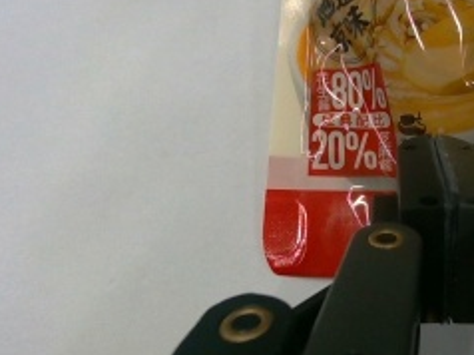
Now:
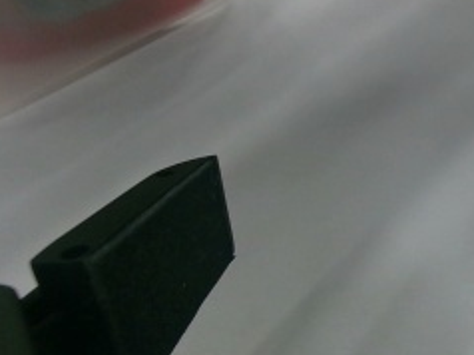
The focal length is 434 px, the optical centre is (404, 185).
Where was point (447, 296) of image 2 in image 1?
out of view
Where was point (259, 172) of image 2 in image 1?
out of view
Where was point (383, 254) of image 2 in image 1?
out of view
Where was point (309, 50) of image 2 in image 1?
out of view
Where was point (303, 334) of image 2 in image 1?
out of view
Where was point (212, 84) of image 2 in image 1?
out of view
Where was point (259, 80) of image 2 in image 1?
out of view
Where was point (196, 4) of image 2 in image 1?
out of view
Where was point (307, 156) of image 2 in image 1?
out of view
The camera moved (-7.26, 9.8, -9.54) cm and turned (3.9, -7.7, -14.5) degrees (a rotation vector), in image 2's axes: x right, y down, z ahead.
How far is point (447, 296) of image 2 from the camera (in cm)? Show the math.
In image 1: out of view, so can't triangulate
Depth ≈ 13.7 cm
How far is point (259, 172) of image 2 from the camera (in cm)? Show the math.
In image 1: out of view, so can't triangulate
Depth ≈ 15.6 cm
